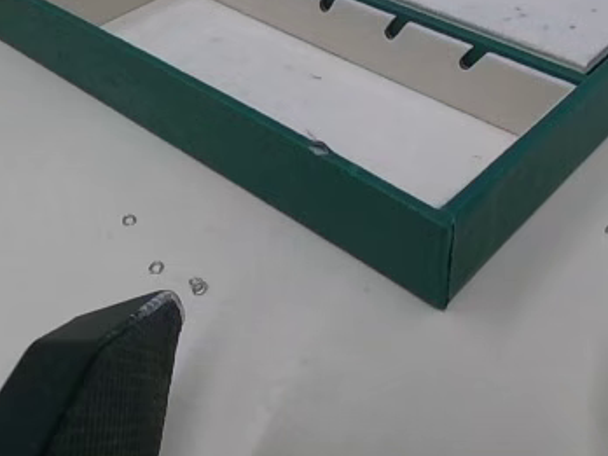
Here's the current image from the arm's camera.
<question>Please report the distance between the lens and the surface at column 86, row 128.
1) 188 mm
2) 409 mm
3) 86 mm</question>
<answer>1)</answer>
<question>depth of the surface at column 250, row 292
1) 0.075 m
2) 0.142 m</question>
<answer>2)</answer>
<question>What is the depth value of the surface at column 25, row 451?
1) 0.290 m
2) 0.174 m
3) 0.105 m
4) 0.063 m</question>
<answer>4)</answer>
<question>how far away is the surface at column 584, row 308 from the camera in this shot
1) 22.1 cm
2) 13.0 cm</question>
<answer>2)</answer>
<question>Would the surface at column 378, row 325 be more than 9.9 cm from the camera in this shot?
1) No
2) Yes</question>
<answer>2)</answer>
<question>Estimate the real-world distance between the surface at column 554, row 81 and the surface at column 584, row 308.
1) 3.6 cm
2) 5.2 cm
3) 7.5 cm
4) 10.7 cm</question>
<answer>2)</answer>
